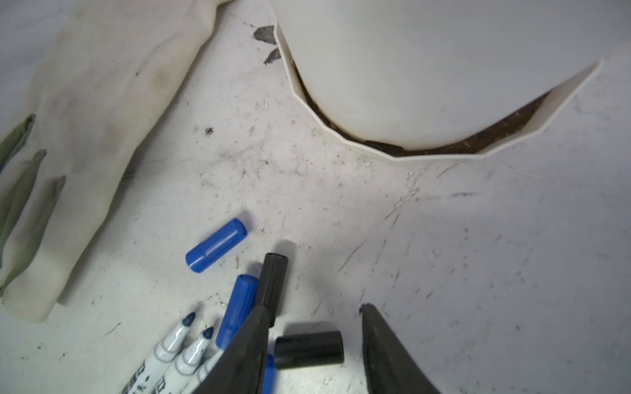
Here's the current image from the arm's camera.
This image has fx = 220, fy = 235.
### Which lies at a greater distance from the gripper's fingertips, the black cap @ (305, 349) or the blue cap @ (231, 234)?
blue cap

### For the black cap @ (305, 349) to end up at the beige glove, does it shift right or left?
left

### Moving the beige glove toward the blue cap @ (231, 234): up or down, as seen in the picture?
down

